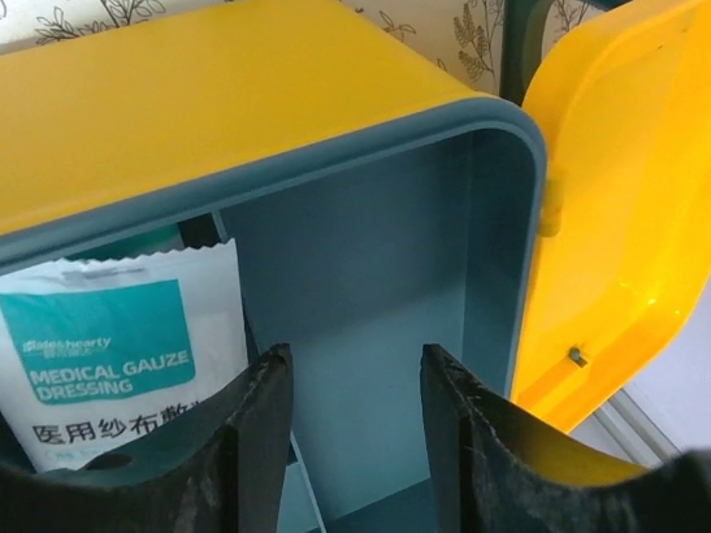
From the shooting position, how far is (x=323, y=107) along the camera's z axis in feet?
0.414

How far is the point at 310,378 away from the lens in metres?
0.187

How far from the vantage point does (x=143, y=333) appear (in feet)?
0.409

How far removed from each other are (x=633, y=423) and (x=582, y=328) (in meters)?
0.235

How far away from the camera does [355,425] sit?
0.218 m

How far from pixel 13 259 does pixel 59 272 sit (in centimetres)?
1.1

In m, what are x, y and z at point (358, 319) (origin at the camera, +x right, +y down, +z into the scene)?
(0.001, 0.017, 0.181)

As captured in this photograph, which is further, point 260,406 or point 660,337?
point 660,337

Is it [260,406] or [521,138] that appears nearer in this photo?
[260,406]

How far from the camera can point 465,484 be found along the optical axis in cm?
8.2

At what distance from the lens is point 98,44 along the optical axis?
0.592 feet

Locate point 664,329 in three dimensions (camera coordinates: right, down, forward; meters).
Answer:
(0.183, 0.037, 0.328)

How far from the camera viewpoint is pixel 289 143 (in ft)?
0.375

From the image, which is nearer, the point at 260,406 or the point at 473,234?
the point at 260,406

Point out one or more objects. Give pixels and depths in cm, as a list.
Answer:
- gauze dressing packet [102,356]: 12.5 cm

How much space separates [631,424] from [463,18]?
394 millimetres

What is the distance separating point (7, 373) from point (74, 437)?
0.080 ft

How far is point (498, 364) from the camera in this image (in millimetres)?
193
